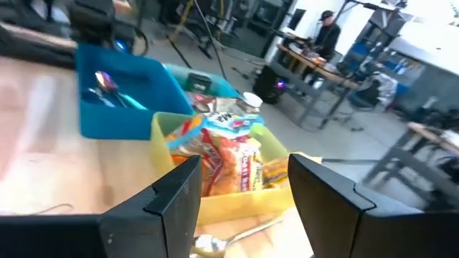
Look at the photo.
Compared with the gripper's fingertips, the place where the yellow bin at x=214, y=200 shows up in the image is lower.
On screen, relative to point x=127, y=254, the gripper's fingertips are higher.
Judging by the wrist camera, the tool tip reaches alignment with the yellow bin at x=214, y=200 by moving down.
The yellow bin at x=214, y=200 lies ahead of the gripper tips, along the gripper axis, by 14.2 centimeters.
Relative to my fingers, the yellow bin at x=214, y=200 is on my left.
